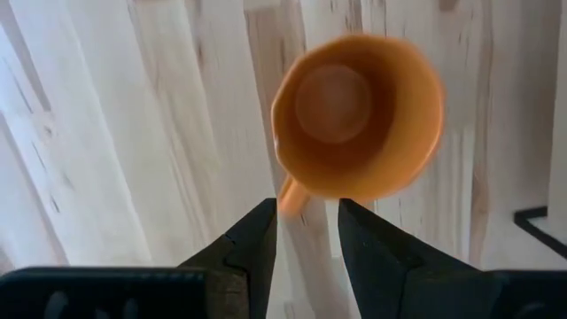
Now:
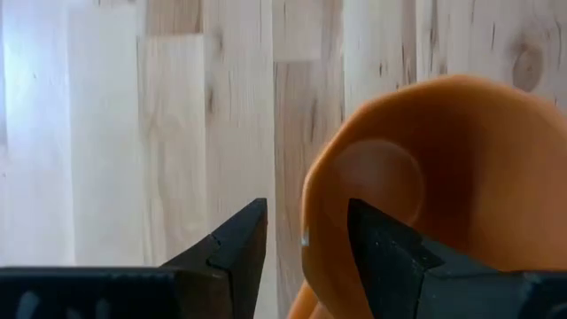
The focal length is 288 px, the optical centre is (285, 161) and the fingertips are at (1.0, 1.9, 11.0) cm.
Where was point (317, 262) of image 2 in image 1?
[292, 156]
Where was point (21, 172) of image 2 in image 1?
[69, 130]
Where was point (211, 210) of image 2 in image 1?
[217, 139]
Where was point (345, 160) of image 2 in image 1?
[311, 83]
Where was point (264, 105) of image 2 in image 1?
[242, 50]
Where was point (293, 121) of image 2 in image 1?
[267, 61]
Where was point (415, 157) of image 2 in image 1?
[364, 77]
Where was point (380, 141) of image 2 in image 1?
[336, 66]
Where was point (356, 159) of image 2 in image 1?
[319, 81]
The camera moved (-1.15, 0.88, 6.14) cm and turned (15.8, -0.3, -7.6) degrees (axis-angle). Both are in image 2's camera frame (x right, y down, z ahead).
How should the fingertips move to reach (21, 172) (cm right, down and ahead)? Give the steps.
In image 1: (69, 130)
Lens distortion: small
With the camera's turn undone = (69, 130) rotated by (-15.8, 0.3, 7.6) degrees = (73, 181)
Disparity in x = 73 - 21 = 52 px
Pixels from centre = 73 - 285 = -212 px
Depth = (focal length * move right - pixels from centre * move ahead) / disparity = (288 * (-1.15) - (-212) * 6.14) / 52 = (-331.2 - (-1301.68)) / 52 = 970.48 / 52 = 18.7 cm
Right of the camera ~ -17.4 cm
Down from the camera ~ 0.7 cm
From the fingertips = (right, down, depth) - fingertips = (-17.4, 0.7, 18.7) - (1.0, 1.9, 11.0) = (-18.4, -1.2, 7.7) cm
Between the fingers? no
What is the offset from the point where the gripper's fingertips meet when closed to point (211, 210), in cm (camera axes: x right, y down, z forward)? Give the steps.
In image 1: (217, 139)
Lens distortion: small
With the camera's turn undone = (217, 139) rotated by (-15.8, 0.3, 7.6) degrees = (216, 210)
Disparity in x = 216 - 211 = 5 px, too small to triangulate
Depth by eye ~ 18.3 cm
Right of the camera = (x - centre x) * depth / focal length = (211 - 285) * 18.3 / 288 = -4.7 cm
Down from the camera = (y - centre y) * depth / focal length = (210 - 161) * 18.3 / 288 = 3.1 cm
From the fingertips = (right, down, depth) - fingertips = (-4.7, 3.1, 18.3) - (1.0, 1.9, 11.0) = (-5.7, 1.2, 7.3) cm
Between the fingers? no
